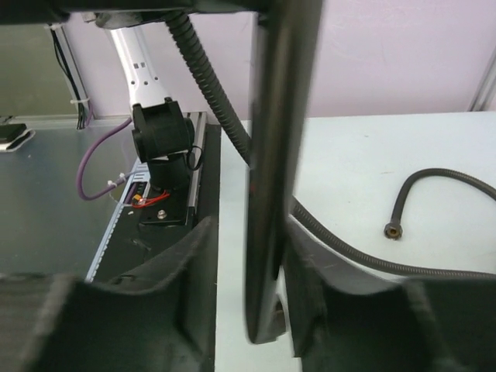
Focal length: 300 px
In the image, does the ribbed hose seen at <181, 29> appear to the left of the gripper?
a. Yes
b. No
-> a
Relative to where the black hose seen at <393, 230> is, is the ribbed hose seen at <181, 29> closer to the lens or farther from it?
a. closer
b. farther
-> a
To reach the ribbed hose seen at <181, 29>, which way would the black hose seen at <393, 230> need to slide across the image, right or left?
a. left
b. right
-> a
